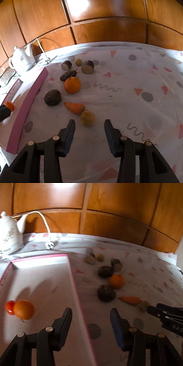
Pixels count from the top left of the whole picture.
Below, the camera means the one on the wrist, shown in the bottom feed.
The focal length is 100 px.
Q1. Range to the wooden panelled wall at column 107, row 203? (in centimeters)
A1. ~38.7 cm

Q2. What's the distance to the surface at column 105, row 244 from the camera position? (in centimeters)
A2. ~46.7 cm

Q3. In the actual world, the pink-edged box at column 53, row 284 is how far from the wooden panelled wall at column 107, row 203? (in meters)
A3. ~0.437 m

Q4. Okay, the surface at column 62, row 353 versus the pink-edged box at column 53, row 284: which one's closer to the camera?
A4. the surface at column 62, row 353

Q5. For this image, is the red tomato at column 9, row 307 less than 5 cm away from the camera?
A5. no

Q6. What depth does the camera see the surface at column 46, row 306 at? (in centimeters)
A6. ~17.4 cm

